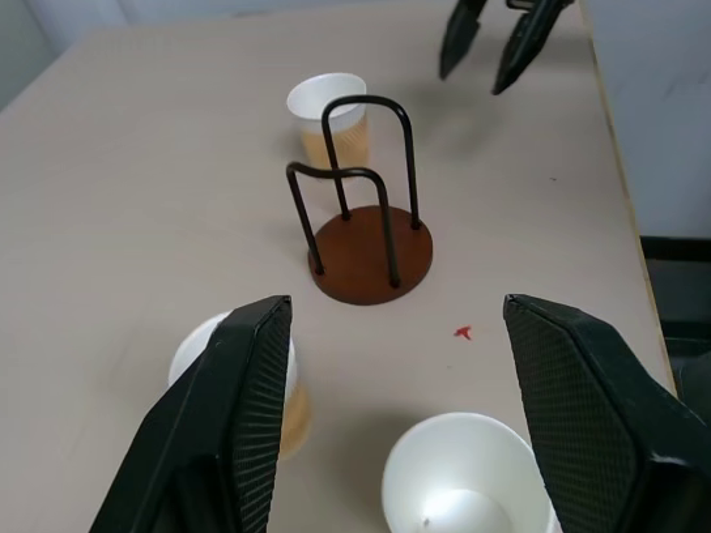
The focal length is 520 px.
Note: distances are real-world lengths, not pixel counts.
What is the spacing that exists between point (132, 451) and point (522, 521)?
24.9cm

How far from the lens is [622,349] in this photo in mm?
73

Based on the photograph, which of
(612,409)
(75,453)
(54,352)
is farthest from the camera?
(54,352)

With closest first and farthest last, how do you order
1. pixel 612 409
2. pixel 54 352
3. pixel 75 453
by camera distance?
pixel 612 409, pixel 75 453, pixel 54 352

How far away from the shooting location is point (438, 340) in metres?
0.367

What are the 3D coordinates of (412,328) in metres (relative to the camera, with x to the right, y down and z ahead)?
(0.041, 0.045, 0.376)

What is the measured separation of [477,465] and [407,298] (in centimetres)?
15.1

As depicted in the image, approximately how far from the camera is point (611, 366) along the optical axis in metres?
0.070

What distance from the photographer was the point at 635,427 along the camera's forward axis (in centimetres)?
6.1

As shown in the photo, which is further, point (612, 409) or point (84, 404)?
point (84, 404)

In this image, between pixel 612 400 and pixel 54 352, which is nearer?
pixel 612 400

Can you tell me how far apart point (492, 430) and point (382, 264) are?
190mm

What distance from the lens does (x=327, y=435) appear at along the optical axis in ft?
1.092

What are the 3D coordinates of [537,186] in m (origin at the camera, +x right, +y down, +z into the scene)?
(0.157, -0.069, 0.449)

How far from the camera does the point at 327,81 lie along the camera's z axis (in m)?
0.475

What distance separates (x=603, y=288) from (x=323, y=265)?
0.211 m

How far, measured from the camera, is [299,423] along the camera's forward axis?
321mm

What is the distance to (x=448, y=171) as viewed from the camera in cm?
47.3

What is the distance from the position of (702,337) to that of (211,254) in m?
0.878

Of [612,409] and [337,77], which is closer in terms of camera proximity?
[612,409]

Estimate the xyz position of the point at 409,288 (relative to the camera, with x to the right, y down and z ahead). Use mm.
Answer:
(41, 17, 395)

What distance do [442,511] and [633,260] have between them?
9.31 inches

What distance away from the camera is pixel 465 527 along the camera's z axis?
0.280 metres
